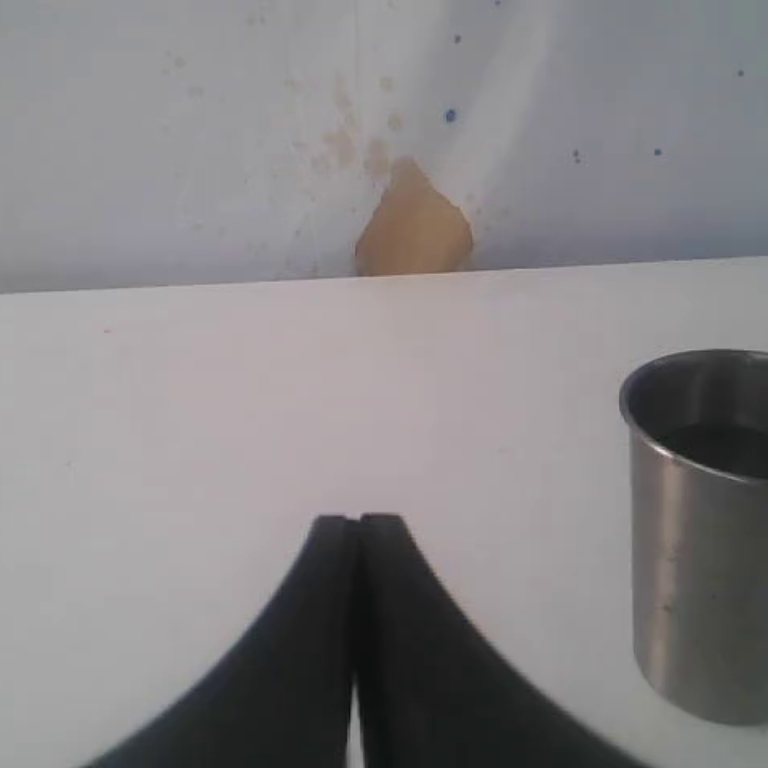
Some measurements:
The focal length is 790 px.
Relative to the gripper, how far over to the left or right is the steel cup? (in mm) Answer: Right: 123 mm.
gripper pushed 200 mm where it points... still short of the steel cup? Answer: No.
